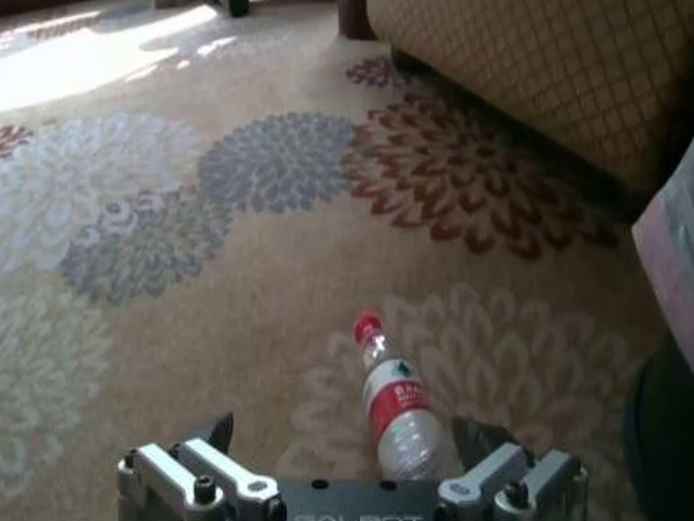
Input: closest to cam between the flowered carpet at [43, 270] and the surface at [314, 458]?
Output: The surface at [314, 458].
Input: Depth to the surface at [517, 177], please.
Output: 83.7 centimeters.
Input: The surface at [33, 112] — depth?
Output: 121.7 centimeters.
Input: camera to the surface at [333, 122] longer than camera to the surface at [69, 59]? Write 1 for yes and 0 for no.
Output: 0
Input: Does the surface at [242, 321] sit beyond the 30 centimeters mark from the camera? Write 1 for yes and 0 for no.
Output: 1
